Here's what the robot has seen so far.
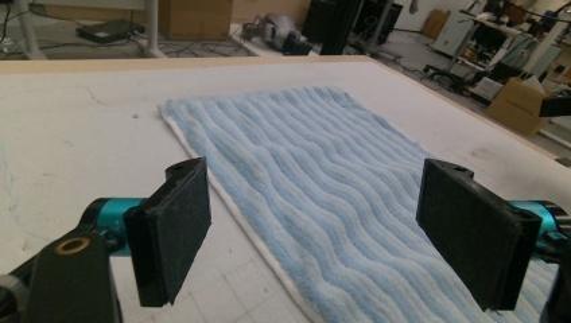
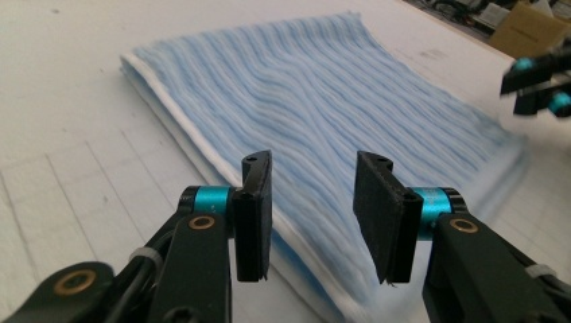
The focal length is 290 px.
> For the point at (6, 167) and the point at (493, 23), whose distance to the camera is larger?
point at (493, 23)
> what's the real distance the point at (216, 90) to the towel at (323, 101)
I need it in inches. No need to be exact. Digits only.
4
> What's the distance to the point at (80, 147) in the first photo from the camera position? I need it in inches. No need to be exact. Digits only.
8
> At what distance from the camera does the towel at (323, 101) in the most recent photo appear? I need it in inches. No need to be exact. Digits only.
10
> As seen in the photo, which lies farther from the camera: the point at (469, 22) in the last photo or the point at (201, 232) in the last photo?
point at (469, 22) in the last photo
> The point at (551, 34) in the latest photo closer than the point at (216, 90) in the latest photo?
no
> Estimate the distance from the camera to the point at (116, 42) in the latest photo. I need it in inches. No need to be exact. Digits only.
10
